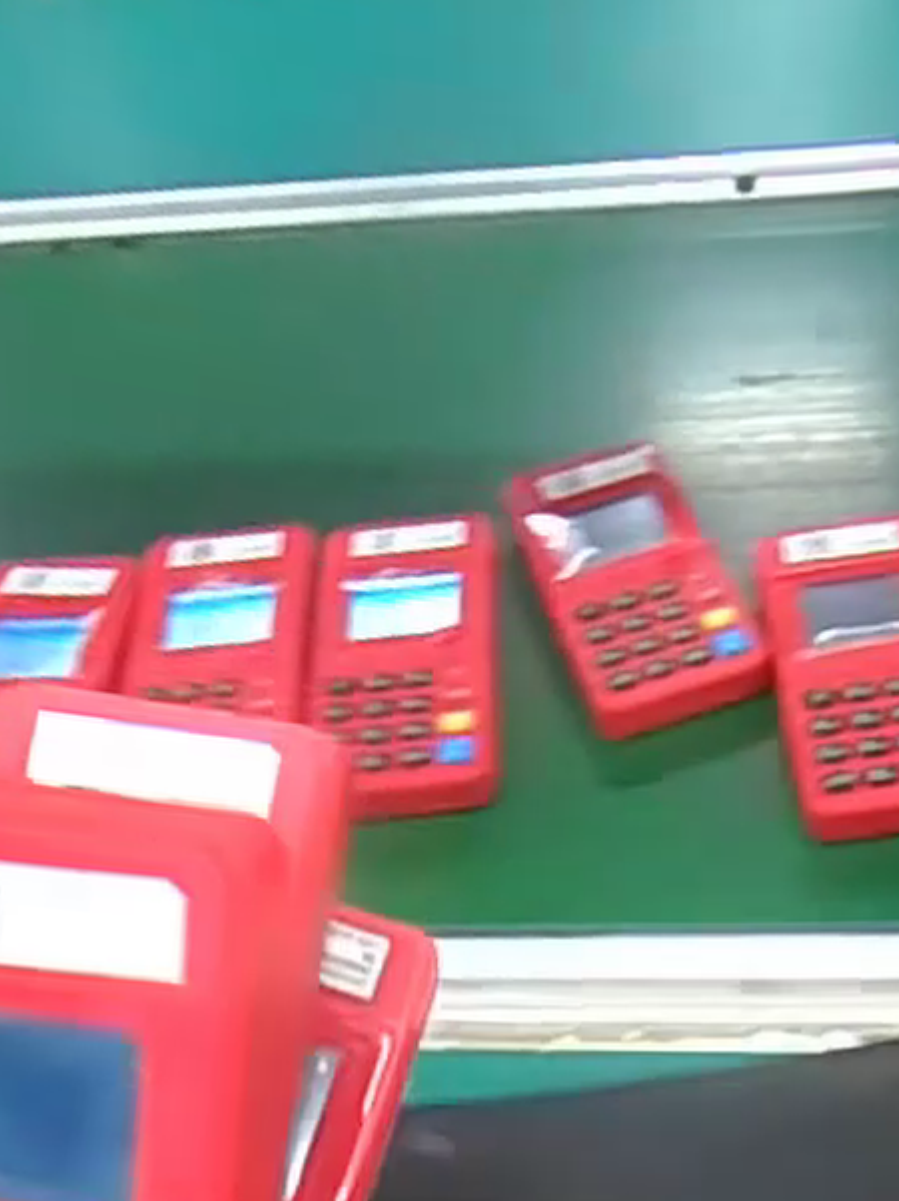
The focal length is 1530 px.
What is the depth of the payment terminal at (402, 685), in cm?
51.3
